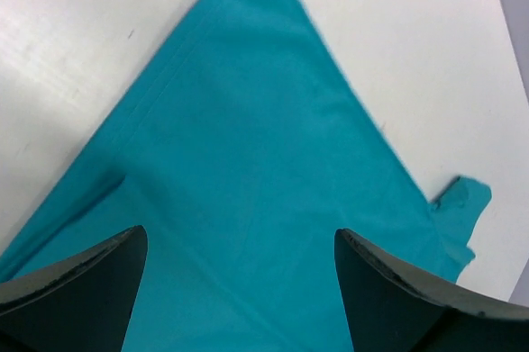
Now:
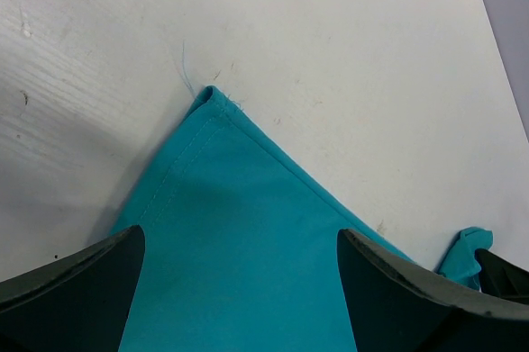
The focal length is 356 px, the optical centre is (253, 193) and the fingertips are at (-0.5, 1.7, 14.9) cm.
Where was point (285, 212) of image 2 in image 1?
[303, 75]
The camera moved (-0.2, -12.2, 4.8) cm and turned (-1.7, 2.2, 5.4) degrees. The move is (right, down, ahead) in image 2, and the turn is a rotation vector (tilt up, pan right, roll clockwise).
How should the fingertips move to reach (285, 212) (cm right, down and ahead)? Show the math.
Same point in image 1: (303, 75)
Lens distortion: small
With the camera's turn undone = (303, 75) rotated by (1.7, -2.2, -5.4) degrees = (278, 60)
Parallax in y = 60 − 212 = -152 px
Pixels from centre = 60 − 193 = -133 px
Depth = (focal length × move down − pixels from centre × move ahead) / parallax = (356 × (-12.2) − (-133) × 4.8) / (-152) = (-4343.2 − (-638.4)) / (-152) = -3704.8 / (-152) = 24.4 cm
Right of the camera = (x − centre x) × depth / focal length = (285 − 253) × 24.4 / 356 = 2.2 cm
Down from the camera = (y − centre y) × depth / focal length = (212 − 193) × 24.4 / 356 = 1.3 cm
From the fingertips = (right, down, depth) − fingertips = (2.2, 1.3, 24.4) − (-0.5, 1.7, 14.9) = (2.7, -0.4, 9.5) cm
If I closed now, would that point be between the fingertips? no
